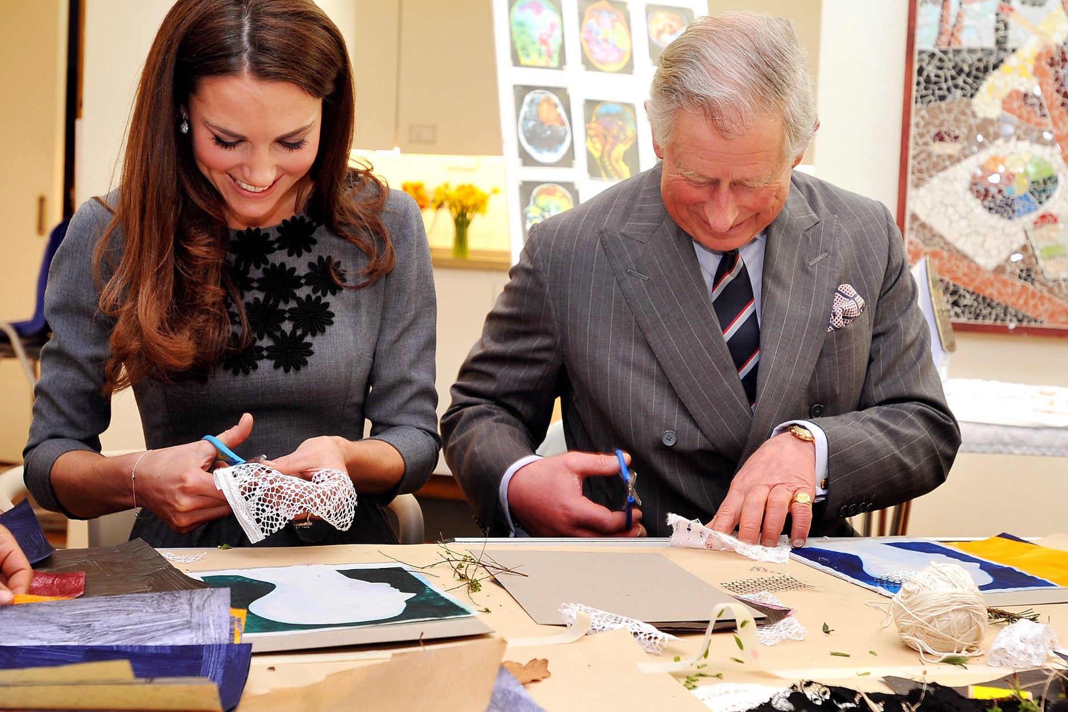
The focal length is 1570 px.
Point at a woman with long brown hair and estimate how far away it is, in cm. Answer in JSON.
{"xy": [241, 284], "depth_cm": 196.1}
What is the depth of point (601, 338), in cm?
199.7
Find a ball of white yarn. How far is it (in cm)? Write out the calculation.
Position in the image: (940, 612)
Opposite edges: (904, 583), (983, 651)
Size in the image = sqrt((983 - 904)^2 + (651 - 583)^2) = 104 px
Actual size: about 9.5 cm
Depth = focal length * actual size / size in the image = 1570 * 9.5 / 104 = 143.4 cm
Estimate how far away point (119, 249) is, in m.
1.925
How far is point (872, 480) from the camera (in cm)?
188.0
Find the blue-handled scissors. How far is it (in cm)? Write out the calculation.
Position in the image: (630, 489)
Opposite edges: (620, 448), (632, 528)
Size in the image = sqrt((632 - 620)^2 + (528 - 448)^2) = 81 px
Actual size: about 9.2 cm
Depth = focal length * actual size / size in the image = 1570 * 9.2 / 81 = 178.3 cm
